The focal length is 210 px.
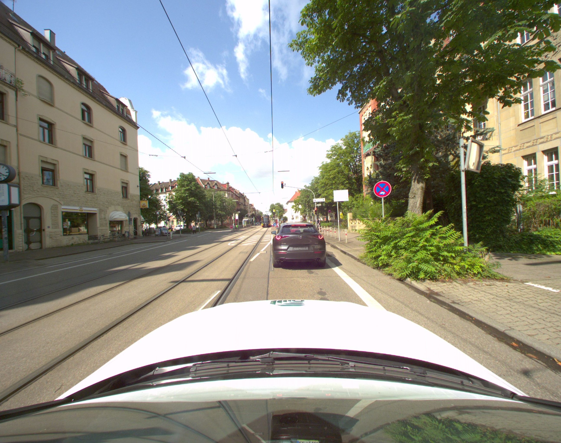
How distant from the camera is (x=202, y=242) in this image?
18.5 metres

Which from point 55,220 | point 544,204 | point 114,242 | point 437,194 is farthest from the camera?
point 114,242

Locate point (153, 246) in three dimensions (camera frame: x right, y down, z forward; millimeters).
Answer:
(-11548, 2298, 18493)

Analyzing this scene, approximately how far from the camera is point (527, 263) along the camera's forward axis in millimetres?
5735

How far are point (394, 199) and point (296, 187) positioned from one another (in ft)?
48.3

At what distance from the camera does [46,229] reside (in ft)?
55.4

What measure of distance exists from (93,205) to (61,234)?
446cm

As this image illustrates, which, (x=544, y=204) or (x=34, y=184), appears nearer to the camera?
(x=544, y=204)

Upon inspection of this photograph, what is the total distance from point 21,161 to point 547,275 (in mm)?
27765

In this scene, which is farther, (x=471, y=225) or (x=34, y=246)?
(x=34, y=246)

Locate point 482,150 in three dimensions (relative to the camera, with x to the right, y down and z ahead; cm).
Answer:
(495, -173, 526)

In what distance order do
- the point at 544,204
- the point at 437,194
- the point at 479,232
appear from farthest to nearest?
1. the point at 437,194
2. the point at 544,204
3. the point at 479,232

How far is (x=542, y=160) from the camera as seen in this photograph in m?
10.7

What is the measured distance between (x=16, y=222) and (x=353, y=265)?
74.5 ft

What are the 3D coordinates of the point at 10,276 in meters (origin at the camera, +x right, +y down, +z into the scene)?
(-11.00, 2.22, 8.42)

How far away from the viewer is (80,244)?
1968 cm

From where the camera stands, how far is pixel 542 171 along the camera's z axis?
10.7 metres

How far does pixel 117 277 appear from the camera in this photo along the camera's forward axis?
6.57 meters

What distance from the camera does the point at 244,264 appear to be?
296 inches

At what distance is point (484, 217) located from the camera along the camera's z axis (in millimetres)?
7458

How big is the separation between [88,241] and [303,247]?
24294mm

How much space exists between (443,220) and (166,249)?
18432mm

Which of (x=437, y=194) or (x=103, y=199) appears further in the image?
(x=103, y=199)
